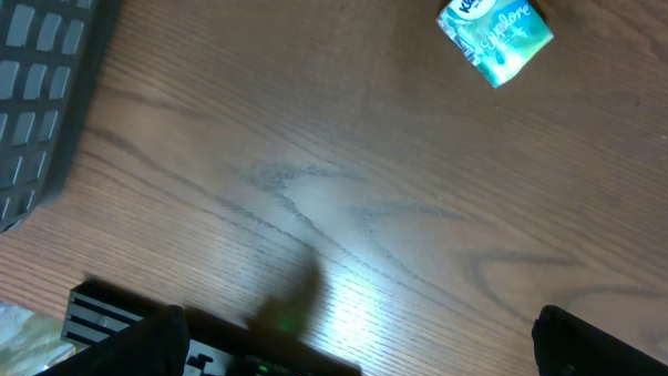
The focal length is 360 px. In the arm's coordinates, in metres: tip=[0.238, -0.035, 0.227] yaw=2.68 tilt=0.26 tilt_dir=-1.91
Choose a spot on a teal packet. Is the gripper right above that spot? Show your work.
Teal packet: pixel (499, 31)
Where the gripper would land: (363, 185)
Error right in the image ≈ 0.100 m
Error up in the image ≈ 0.125 m
Image right, in the arm's axes = (cos(yaw), sin(yaw)) = (cos(2.68), sin(2.68)) = (-0.895, 0.445)
Image up, in the arm's axes = (-sin(yaw), cos(yaw)) = (-0.445, -0.895)
Move = error right × image right + error up × image up = 0.100 × (-0.895, 0.445) + 0.125 × (-0.445, -0.895) = (-0.145, -0.067) m
New position = tip + move = (0.238, -0.035) + (-0.145, -0.067) = (0.093, -0.102) m
Length of the move = √((-0.145)² + (-0.067)²) = 0.160 m
Lined up (within 0.02 m)? 0.160 ≥ 0.02, so no
